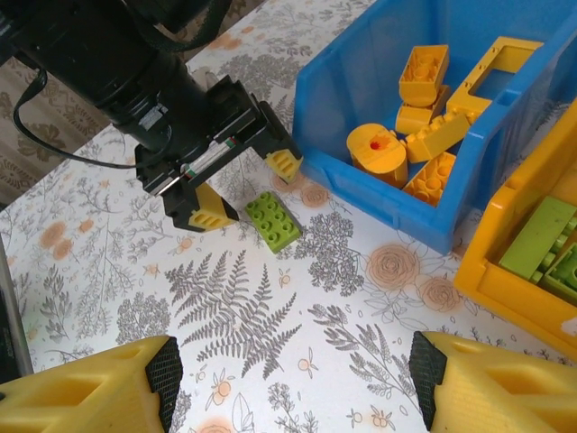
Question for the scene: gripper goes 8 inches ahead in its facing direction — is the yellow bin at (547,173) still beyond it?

no

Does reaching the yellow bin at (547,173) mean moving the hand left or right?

right

